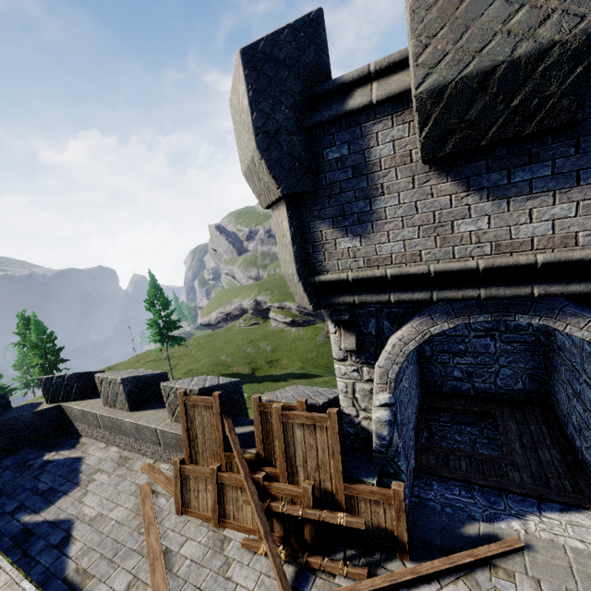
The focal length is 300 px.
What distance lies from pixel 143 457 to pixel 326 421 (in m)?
5.99

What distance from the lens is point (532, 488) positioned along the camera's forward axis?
5.25 metres

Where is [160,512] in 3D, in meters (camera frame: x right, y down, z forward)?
(-2.80, 4.50, 6.11)

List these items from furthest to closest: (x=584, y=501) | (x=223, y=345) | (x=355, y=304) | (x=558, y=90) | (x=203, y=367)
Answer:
(x=223, y=345), (x=203, y=367), (x=584, y=501), (x=355, y=304), (x=558, y=90)

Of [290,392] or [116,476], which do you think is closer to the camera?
[290,392]

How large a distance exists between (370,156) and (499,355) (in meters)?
6.66

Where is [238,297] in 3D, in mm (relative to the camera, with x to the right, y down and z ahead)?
(-13946, 567, 72562)

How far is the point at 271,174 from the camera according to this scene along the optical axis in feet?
13.0

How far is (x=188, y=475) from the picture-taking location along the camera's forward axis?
5.97 m

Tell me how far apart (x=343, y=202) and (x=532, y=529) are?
19.4 ft

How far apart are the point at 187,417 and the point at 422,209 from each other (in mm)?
6050

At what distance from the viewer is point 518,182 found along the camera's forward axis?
3.16 meters

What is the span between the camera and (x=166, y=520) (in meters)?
5.90

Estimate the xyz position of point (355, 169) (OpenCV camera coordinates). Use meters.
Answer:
(0.78, -1.66, 3.89)

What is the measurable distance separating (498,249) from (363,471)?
4009mm

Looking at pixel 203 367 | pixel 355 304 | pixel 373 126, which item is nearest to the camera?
pixel 373 126

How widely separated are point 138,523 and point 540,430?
8.79m

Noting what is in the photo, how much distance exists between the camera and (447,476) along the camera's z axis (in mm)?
5801

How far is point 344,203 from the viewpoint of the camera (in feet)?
13.3

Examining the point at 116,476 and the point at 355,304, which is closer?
the point at 355,304

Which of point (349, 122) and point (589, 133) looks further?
point (349, 122)

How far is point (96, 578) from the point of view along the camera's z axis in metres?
5.02

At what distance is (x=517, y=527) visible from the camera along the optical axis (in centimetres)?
475
